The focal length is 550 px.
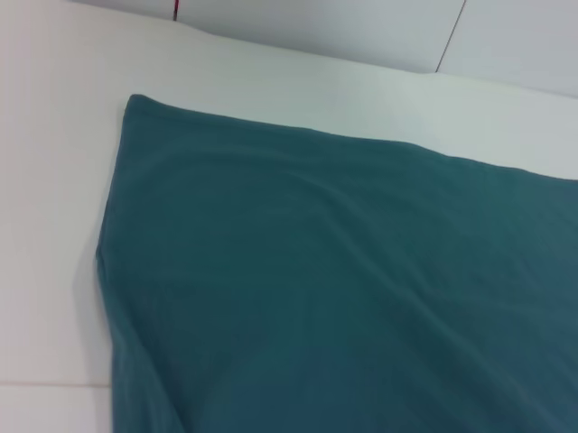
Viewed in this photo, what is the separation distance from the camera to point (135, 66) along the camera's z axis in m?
0.594

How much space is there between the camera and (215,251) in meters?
0.381

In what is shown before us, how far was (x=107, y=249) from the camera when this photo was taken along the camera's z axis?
35.9 cm

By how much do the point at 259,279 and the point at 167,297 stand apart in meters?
0.064

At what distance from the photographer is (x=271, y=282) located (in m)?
0.367

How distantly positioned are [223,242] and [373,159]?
0.710 ft

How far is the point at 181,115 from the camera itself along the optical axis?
0.528 m

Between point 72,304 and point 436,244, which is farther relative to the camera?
point 436,244

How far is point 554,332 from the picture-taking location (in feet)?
1.292

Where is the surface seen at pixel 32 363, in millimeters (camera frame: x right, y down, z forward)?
(-128, 74, 283)

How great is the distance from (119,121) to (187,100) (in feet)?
0.280

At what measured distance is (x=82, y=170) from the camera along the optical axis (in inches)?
16.74

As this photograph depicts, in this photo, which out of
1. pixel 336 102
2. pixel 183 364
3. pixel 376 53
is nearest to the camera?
pixel 183 364

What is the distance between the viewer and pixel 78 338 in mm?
301

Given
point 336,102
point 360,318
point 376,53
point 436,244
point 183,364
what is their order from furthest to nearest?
1. point 376,53
2. point 336,102
3. point 436,244
4. point 360,318
5. point 183,364

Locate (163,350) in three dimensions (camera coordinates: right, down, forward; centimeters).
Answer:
(-6.6, 7.2, 30.4)

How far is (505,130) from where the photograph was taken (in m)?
0.685

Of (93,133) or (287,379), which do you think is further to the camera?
(93,133)

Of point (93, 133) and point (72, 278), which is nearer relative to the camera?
point (72, 278)

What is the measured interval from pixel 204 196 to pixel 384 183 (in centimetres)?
17.7

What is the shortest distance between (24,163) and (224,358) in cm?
22.6

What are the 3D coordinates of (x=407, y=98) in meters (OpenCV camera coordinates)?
(0.158, -0.153, 0.698)

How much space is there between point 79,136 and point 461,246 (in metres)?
0.330
